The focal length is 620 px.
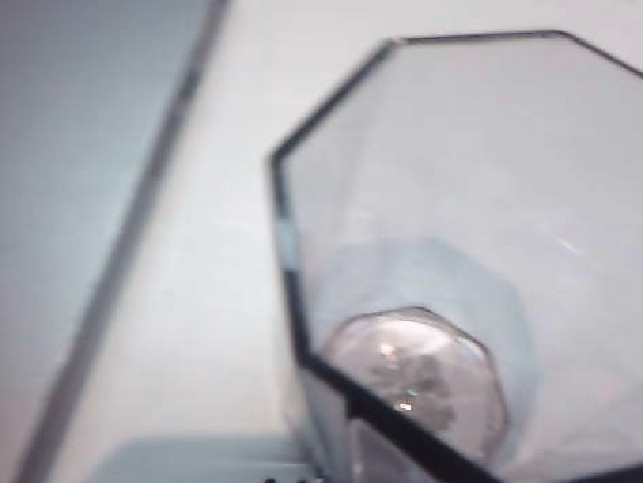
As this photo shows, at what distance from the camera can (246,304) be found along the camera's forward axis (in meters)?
0.190

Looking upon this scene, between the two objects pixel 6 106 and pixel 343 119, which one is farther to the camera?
pixel 343 119

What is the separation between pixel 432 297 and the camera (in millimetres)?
195

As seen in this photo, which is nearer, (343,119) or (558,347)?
(558,347)

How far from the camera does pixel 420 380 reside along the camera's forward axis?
0.585ft

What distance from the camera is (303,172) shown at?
8.46 inches

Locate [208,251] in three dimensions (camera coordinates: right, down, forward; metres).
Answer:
(-0.036, 0.003, 0.198)

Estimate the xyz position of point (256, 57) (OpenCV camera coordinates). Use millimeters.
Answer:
(-25, -70, 240)

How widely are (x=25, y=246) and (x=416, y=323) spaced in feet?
0.372

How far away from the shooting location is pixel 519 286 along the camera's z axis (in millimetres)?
203

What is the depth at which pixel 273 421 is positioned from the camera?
0.567 ft

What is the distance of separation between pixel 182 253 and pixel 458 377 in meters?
0.093

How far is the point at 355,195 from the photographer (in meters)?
0.212

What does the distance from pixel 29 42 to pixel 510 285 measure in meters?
0.176

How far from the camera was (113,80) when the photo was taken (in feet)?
0.666

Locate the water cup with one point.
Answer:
[528, 256]

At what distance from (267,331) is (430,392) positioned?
0.052 meters

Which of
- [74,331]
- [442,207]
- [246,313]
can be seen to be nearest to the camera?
[74,331]
